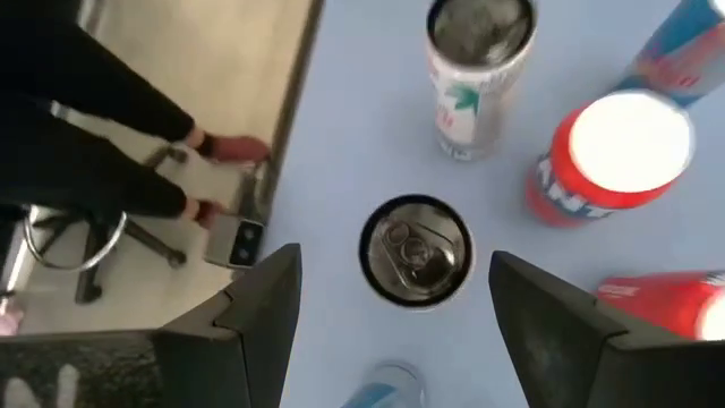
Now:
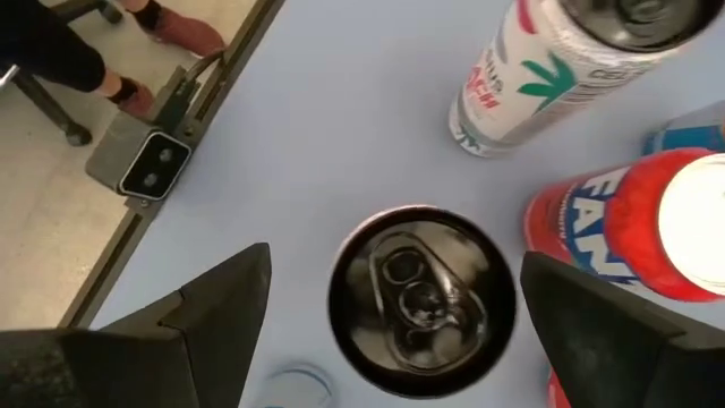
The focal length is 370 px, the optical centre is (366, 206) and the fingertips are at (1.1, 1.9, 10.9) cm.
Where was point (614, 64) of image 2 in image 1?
[490, 75]
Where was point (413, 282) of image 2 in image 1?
[405, 241]
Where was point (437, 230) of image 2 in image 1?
[412, 207]
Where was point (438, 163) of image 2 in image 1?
[443, 175]
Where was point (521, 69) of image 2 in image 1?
[447, 97]
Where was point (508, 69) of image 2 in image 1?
[443, 99]
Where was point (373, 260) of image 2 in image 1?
[379, 236]
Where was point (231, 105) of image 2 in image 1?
[283, 187]
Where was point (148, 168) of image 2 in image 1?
[241, 246]
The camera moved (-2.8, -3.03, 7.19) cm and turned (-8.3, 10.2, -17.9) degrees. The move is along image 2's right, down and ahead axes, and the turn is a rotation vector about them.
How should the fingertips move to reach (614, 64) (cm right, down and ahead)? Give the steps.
Same point in image 1: (490, 75)
Lens distortion: small
With the camera's turn undone = (490, 75) rotated by (8.3, -10.2, 17.9) degrees = (468, 56)
Disparity in x = 468 − 614 = -146 px
Pixels from centre = 468 − 366 = 102 px
Depth = (focal length × move right − pixels from centre × move ahead) / disparity = (370 × (-2.8) − 102 × 7.19) / (-146) = (-1036 − 733.38) / (-146) = -1769.38 / (-146) = 12.1 cm
Right of the camera ≈ 8.3 cm
Down from the camera ≈ -4.7 cm
From the fingertips = (right, down, depth) − fingertips = (8.3, -4.7, 12.1) − (1.1, 1.9, 10.9) = (7.2, -6.6, 1.2) cm
Between the fingers? no
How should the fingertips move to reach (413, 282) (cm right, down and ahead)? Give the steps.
Same point in image 1: (405, 241)
Lens distortion: small
With the camera's turn undone = (405, 241) rotated by (8.3, -10.2, 17.9) degrees = (336, 188)
Disparity in y = 188 − 282 = -94 px
Pixels from centre = 188 − 206 = -18 px
Depth = (focal length × move down − pixels from centre × move ahead) / disparity = (370 × (-3.03) − (-18) × 7.19) / (-94) = (-1121.1 − (-129.42)) / (-94) = -991.68 / (-94) = 10.5 cm
Right of the camera = (x − centre x) × depth / focal length = (413 − 366) × 10.5 / 370 = 1.3 cm
Down from the camera = (y − centre y) × depth / focal length = (282 − 206) × 10.5 / 370 = 2.2 cm
From the fingertips = (right, down, depth) − fingertips = (1.3, 2.2, 10.5) − (1.1, 1.9, 10.9) = (0.2, 0.3, -0.4) cm
Between the fingers? yes
